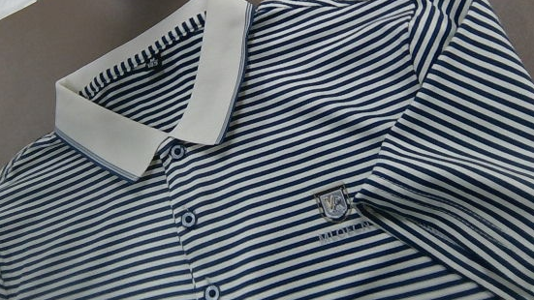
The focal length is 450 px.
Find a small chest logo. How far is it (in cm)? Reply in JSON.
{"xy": [334, 202], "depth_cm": 28.1}
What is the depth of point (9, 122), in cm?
40.7
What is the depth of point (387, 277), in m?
0.256
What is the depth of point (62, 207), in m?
0.355
